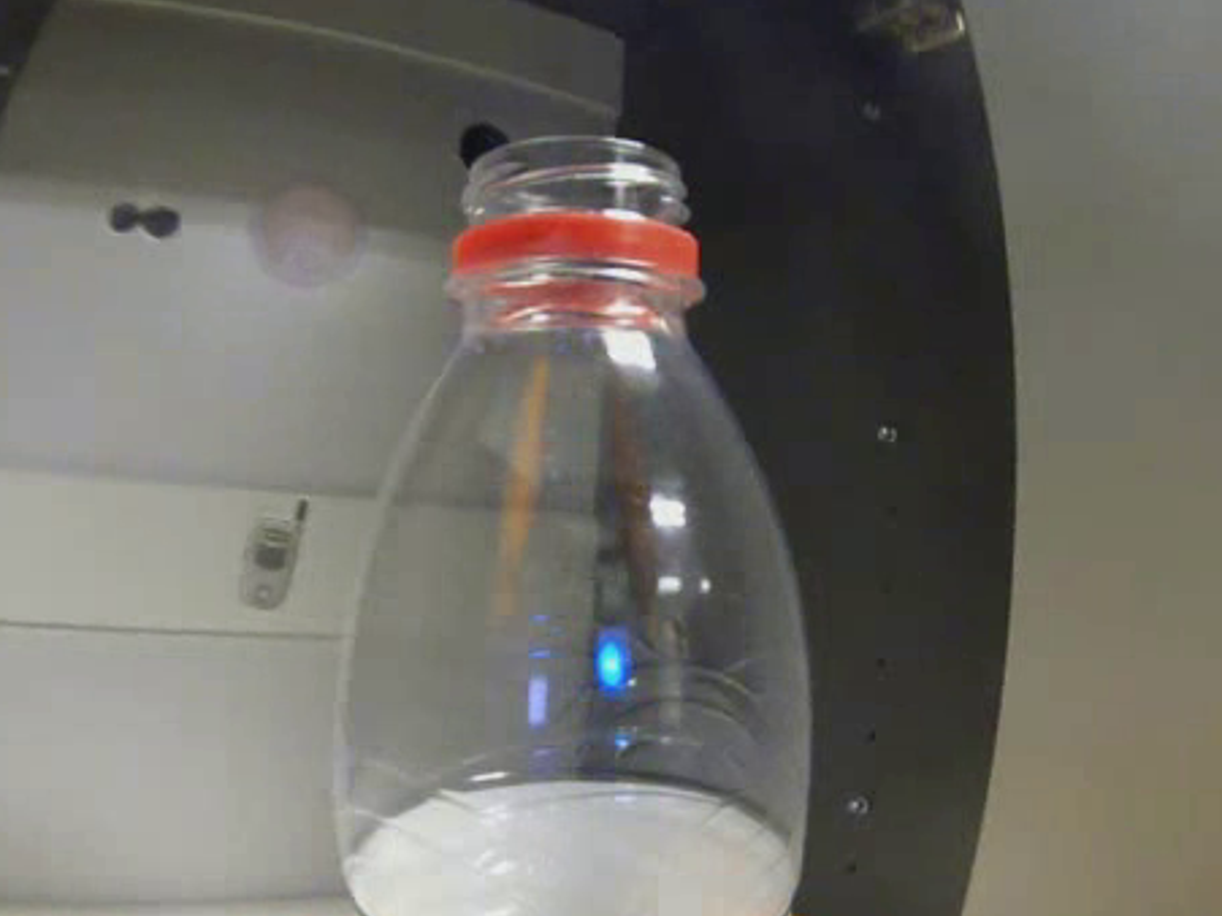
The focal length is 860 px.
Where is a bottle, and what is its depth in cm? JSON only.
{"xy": [578, 678], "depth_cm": 9.2}
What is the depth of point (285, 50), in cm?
39.0
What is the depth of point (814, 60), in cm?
33.9
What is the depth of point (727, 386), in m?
0.389
